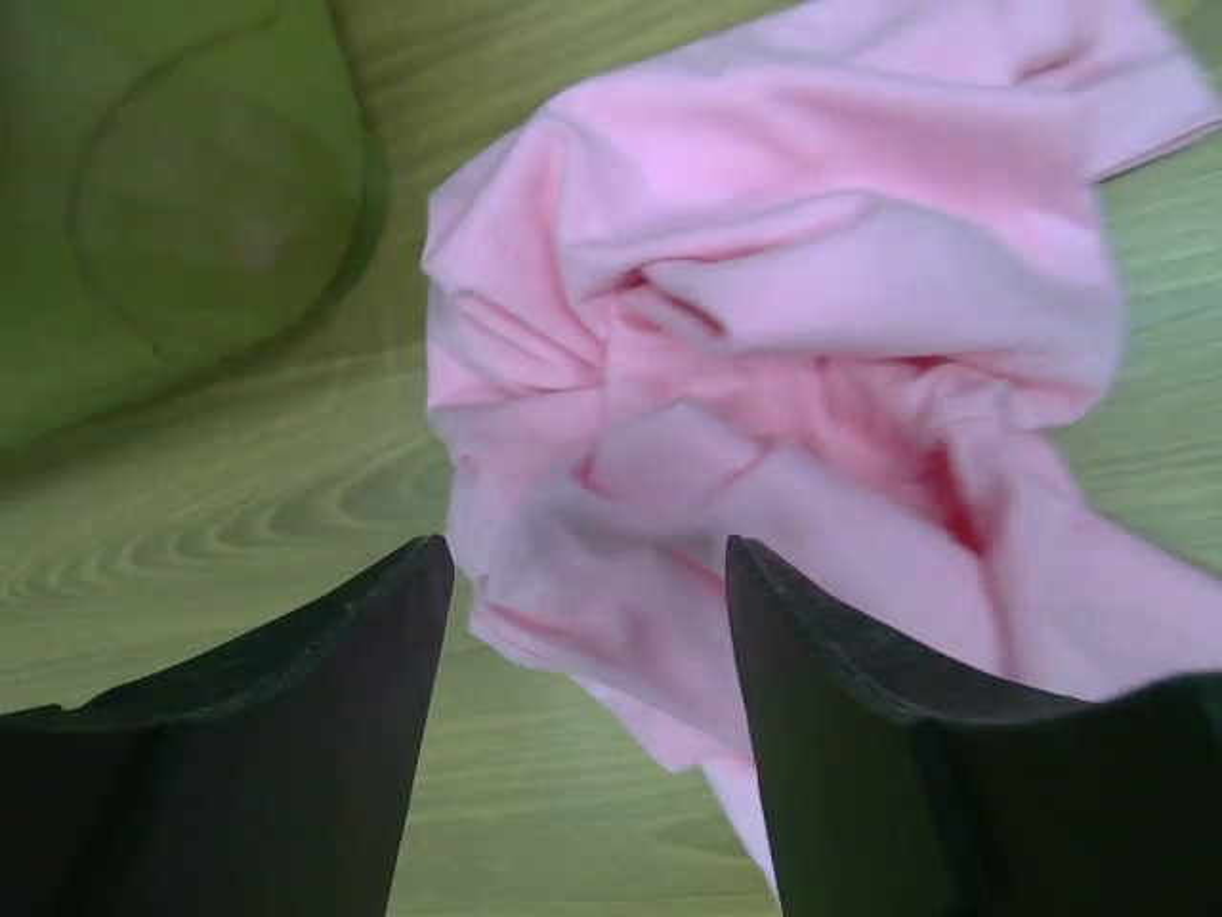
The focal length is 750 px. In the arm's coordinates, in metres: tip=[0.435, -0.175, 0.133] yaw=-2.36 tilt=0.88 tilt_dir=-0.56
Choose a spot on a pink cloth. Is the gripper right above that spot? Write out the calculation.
Pink cloth: at (778, 285)
Spot straight below the gripper: (650, 520)
Offset right in the picture ≈ 0.035 m
Offset up in the picture ≈ 0.060 m
Picture right, in the arm's axes = (cos(yaw), sin(yaw)) = (cos(-2.36), sin(-2.36)) = (-0.710, -0.704)
Picture up, in the arm's axes = (-sin(yaw), cos(yaw)) = (0.704, -0.710)
Move = offset right × picture right + offset up × picture up = 0.035 × (-0.710, -0.704) + 0.060 × (0.704, -0.710) = (0.017, -0.067) m
Target = tip + move = (0.435, -0.175) + (0.017, -0.067) = (0.452, -0.242) m
Distance to move = √(0.017² + (-0.067)²) = 0.069 m
Lined up (within 0.02 m)? 0.069 ≥ 0.02, so no
